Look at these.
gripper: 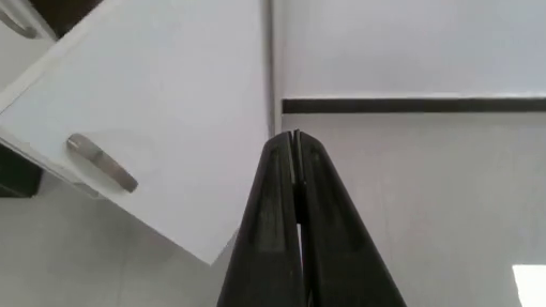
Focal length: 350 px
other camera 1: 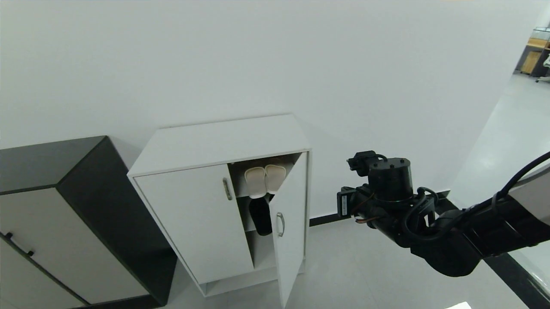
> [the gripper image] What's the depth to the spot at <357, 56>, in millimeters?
931 millimetres
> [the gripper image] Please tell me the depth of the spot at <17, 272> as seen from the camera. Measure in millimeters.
985 millimetres
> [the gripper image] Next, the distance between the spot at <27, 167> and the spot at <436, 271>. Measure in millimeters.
1222 millimetres
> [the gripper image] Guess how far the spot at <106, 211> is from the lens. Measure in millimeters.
1042 millimetres
